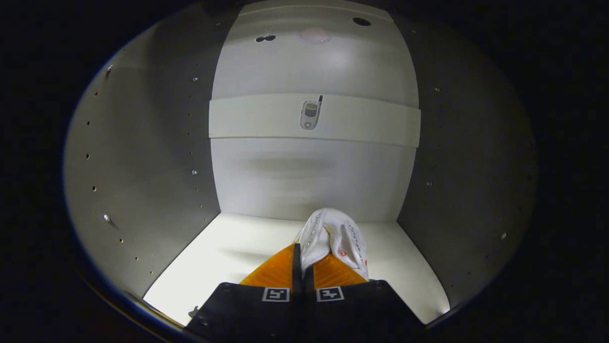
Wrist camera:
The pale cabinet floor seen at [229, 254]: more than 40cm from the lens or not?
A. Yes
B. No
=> B
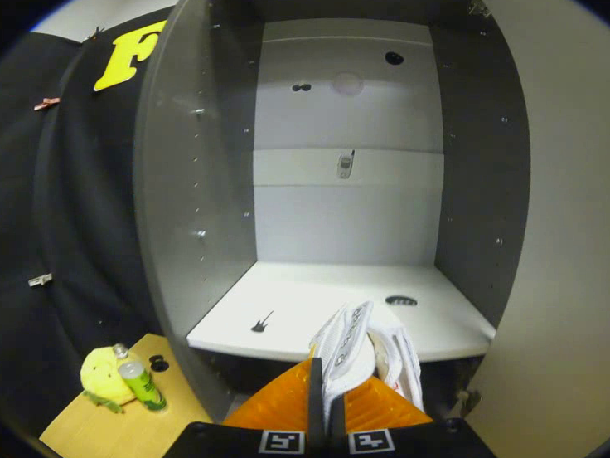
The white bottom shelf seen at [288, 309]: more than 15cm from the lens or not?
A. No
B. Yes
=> B
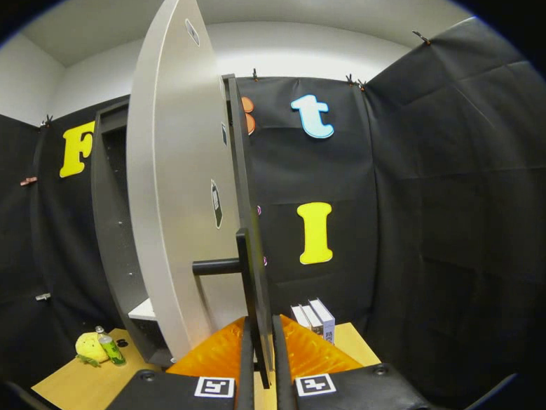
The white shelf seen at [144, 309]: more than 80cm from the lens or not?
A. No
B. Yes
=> A
